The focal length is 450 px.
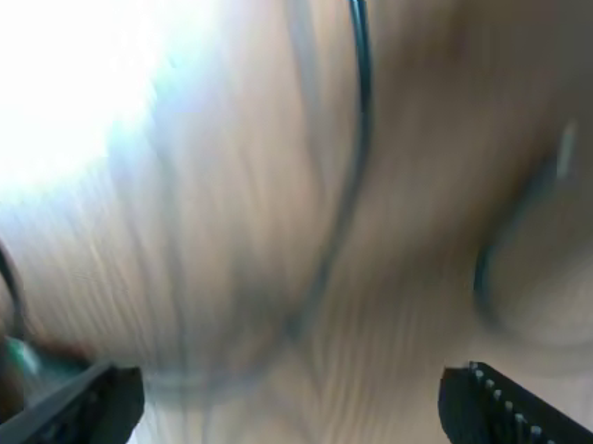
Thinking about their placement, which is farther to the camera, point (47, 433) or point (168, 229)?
point (168, 229)

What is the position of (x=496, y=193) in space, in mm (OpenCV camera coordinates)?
(92, -13, 207)

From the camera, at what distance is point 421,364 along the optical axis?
0.274 m

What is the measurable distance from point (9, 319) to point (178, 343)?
89mm

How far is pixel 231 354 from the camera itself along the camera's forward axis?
0.259 metres

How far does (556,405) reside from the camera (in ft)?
1.012

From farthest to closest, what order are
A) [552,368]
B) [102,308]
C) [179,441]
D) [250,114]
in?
[179,441] > [552,368] > [102,308] > [250,114]

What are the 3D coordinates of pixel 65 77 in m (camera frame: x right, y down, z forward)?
(-0.086, -0.054, 0.168)

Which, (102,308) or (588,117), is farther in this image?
(102,308)

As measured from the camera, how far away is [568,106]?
0.609 feet

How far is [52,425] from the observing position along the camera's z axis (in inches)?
2.70

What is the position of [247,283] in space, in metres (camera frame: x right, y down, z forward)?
(-0.025, 0.031, 0.229)

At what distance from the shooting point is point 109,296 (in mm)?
229

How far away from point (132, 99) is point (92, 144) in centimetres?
2.7

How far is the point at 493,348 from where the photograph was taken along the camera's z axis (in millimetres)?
270

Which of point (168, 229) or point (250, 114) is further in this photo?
point (168, 229)

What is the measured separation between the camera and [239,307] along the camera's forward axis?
239mm

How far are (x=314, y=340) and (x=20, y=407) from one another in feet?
0.625

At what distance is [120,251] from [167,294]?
0.034 metres

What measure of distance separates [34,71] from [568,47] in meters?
0.201

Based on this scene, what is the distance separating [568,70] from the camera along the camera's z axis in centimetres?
17.7

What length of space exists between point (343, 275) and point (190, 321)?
0.086 m

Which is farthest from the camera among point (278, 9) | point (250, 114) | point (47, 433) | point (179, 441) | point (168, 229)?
point (179, 441)
